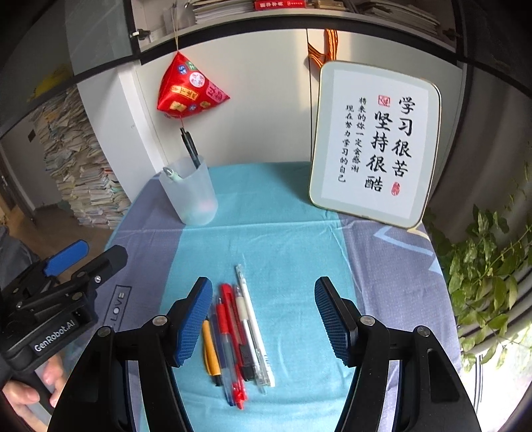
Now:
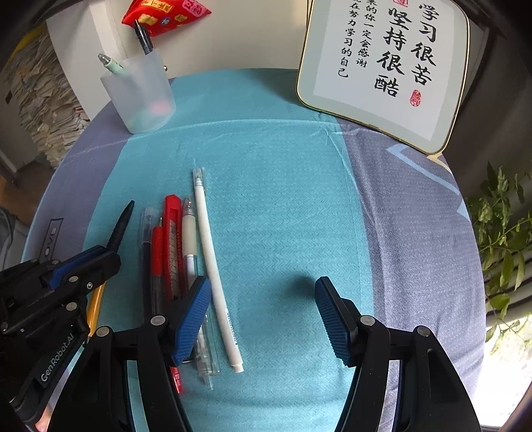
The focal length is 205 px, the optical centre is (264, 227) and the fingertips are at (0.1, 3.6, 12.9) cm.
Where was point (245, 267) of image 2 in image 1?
[284, 324]
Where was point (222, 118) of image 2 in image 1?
[257, 219]
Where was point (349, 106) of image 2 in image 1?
[347, 204]
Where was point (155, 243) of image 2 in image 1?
[220, 314]
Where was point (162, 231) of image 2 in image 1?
[224, 306]
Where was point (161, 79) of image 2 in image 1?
[207, 185]
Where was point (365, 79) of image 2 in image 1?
[357, 182]
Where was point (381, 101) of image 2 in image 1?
[369, 197]
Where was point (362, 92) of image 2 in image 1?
[356, 192]
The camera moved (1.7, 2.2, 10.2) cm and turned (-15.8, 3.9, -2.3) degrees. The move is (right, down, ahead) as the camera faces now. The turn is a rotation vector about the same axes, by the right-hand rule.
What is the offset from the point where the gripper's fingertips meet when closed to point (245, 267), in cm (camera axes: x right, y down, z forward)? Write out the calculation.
In image 1: (284, 324)
Lens distortion: too large to triangulate
Depth by eye ≈ 13.1 cm
Right of the camera = (x - centre x) × depth / focal length = (245 - 264) × 13.1 / 205 = -1.2 cm
Down from the camera = (y - centre y) × depth / focal length = (267 - 227) × 13.1 / 205 = 2.6 cm
Offset = (right, down, depth) - fingertips = (-1.2, 2.6, 13.1) - (0.1, 3.6, 12.9) = (-1.3, -1.0, 0.2) cm
Is that point where the fingertips would close? yes
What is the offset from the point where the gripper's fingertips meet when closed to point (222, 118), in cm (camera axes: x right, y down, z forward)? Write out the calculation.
In image 1: (257, 219)
Lens distortion: too large to triangulate
Depth by eye ≈ 20.1 cm
Right of the camera ≈ -4.7 cm
Down from the camera ≈ -12.0 cm
Offset = (right, down, depth) - fingertips = (-4.7, -12.0, 20.1) - (0.1, 3.6, 12.9) = (-4.8, -15.6, 7.2) cm
Is that point where the fingertips would close? no
